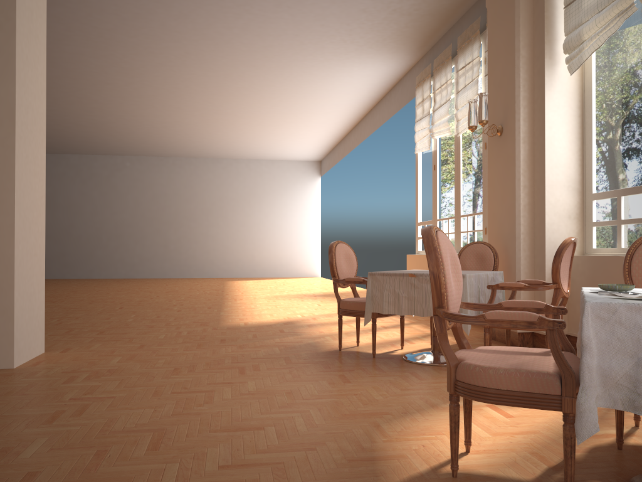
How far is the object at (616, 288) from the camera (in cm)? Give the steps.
Endpoints: (598, 287), (634, 287)
Real size ≈ 12.8 cm
Size in the image = 634 - 598 = 36 px
Focal length ≈ 560 px
Distance = focal length × real size / size in the image = 560 × 12.8 / 36 = 199.1 cm
